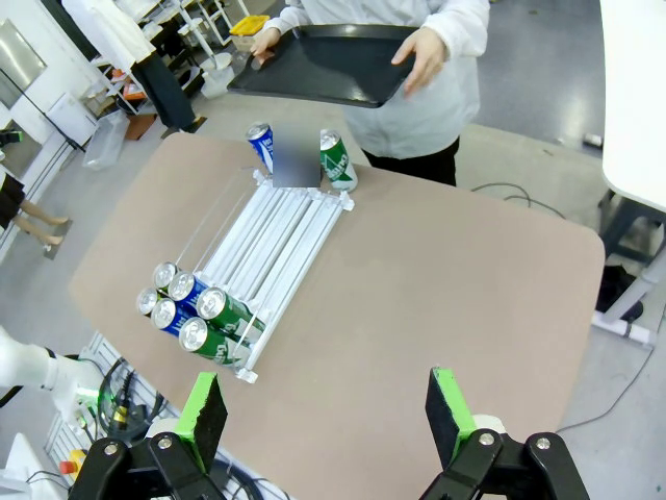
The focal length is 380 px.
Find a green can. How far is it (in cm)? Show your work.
Location: (336, 164)
Endpoints: (323, 166), (348, 155)
Size in the image = sqrt((348 - 323)^2 + (166 - 155)^2) = 27 px
Real size ≈ 4.9 cm
Depth = focal length * real size / size in the image = 380 * 4.9 / 27 = 69.0 cm
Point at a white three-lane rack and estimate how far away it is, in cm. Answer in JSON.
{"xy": [260, 263], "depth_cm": 71.2}
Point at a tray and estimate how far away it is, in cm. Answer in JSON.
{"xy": [331, 63], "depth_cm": 67.2}
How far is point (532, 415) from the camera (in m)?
0.456
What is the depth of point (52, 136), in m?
3.238
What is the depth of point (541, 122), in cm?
173.8
